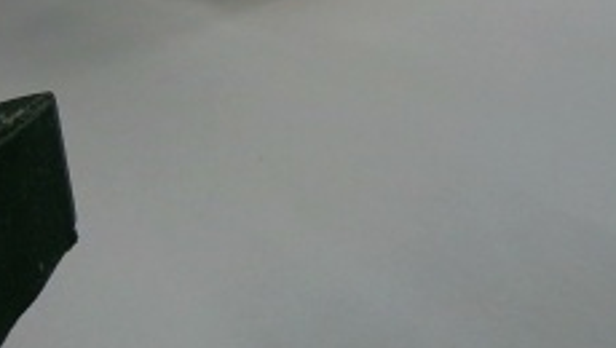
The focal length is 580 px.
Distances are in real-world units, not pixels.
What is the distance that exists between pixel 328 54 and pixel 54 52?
0.147m

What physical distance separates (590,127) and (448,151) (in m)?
0.054

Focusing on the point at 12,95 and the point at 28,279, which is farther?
the point at 12,95

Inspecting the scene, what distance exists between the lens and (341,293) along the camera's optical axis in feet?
0.558

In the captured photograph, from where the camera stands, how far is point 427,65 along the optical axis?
0.258 metres

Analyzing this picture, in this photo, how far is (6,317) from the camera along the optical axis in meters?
0.076

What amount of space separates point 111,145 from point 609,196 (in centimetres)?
18.4

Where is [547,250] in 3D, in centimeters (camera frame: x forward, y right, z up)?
(17.3, 7.1, -2.2)

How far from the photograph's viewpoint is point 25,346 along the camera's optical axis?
0.168m

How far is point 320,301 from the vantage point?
169 millimetres

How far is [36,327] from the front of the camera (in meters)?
0.172

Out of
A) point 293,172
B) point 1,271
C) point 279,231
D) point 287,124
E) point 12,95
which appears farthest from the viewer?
point 12,95

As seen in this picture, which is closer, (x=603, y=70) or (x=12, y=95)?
(x=603, y=70)

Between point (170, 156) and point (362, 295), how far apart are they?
10.0cm

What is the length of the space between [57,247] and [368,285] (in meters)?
0.102

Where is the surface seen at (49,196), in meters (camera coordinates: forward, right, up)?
(0.084, -0.037, -0.003)

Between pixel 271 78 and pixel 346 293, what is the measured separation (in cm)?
12.4

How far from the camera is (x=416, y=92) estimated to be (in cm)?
24.3

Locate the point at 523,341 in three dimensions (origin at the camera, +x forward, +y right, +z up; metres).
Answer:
(0.152, 0.055, -0.043)

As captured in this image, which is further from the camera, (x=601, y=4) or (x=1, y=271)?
(x=601, y=4)

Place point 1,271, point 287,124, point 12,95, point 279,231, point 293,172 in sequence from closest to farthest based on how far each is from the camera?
point 1,271 < point 279,231 < point 293,172 < point 287,124 < point 12,95

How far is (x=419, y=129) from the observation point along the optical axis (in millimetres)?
223

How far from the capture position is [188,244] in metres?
0.190
